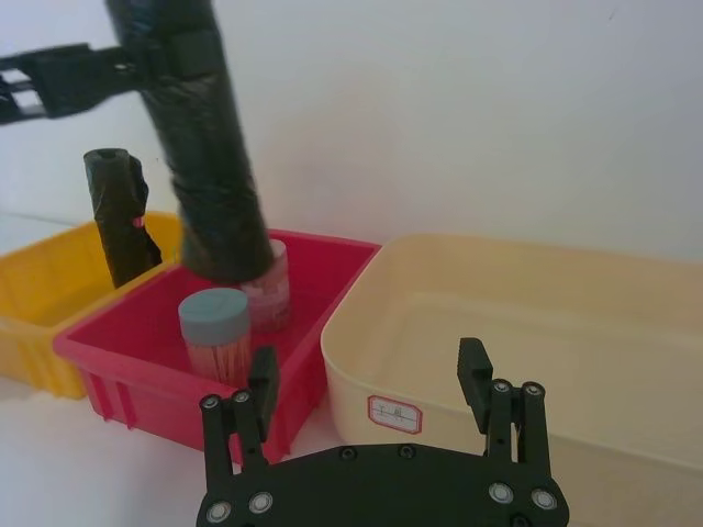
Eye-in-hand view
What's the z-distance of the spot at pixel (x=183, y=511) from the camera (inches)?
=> 10.5 in or so.
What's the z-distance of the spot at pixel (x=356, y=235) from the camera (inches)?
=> 21.2 in or so.
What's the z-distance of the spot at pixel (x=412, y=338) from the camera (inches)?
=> 16.6 in or so.
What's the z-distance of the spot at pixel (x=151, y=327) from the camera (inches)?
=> 14.8 in or so.
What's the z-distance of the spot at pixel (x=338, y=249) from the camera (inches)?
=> 17.8 in or so.
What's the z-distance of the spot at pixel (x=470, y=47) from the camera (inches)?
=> 16.3 in or so.
